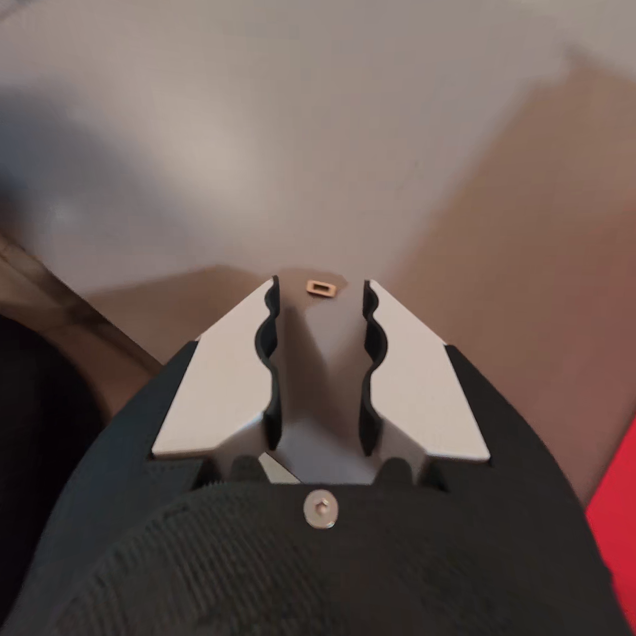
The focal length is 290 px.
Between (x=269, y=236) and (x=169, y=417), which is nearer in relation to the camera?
(x=169, y=417)

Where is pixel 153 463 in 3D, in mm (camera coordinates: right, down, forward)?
(-34, 30, 62)

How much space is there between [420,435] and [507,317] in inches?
4.98

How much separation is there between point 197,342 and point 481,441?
8.1 centimetres

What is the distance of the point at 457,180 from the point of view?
17.4 cm

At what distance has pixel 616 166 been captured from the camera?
0.170m

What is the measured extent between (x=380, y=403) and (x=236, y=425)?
0.035m

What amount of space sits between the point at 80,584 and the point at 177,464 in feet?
0.066

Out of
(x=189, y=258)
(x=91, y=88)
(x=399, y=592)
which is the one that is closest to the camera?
(x=399, y=592)

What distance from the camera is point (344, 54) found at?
191 mm

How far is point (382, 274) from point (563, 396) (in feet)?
0.369

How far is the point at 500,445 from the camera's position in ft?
0.210

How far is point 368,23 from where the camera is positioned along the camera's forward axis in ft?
0.636

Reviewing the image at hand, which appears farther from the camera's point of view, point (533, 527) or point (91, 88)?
point (91, 88)

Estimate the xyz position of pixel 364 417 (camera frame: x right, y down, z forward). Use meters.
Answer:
(0.013, 0.027, 0.081)

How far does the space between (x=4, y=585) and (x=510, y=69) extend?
40.1cm

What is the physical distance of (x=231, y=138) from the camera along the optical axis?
0.606 feet

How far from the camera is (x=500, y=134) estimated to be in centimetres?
17.7

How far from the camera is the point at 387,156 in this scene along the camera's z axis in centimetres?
17.8

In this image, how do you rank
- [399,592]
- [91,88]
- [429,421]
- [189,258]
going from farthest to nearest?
1. [91,88]
2. [189,258]
3. [429,421]
4. [399,592]

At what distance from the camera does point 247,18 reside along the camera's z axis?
199 mm

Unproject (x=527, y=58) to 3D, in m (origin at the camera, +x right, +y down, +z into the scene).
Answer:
(0.138, -0.172, 0.184)

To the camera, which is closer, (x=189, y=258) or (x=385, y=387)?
(x=385, y=387)
